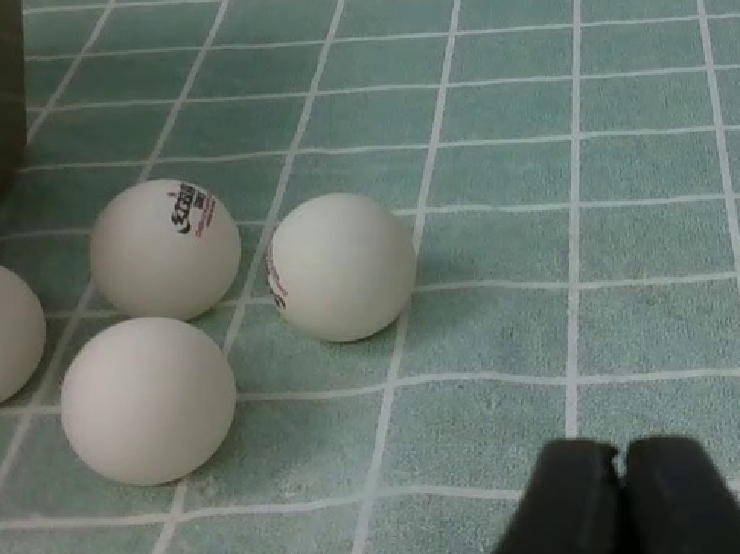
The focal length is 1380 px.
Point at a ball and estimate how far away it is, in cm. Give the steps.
Pixel: (149, 397)
Endpoints: (85, 464), (211, 338)
Size in pixels = √((211 - 85)² + (464 - 338)²) = 178 px
Real size ≈ 4.0 cm
Distance = focal length · real size / size in pixels = 1380 · 4.0 / 178 = 31.0 cm
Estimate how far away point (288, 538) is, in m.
0.324
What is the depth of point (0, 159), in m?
0.445
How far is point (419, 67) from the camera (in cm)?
50.6
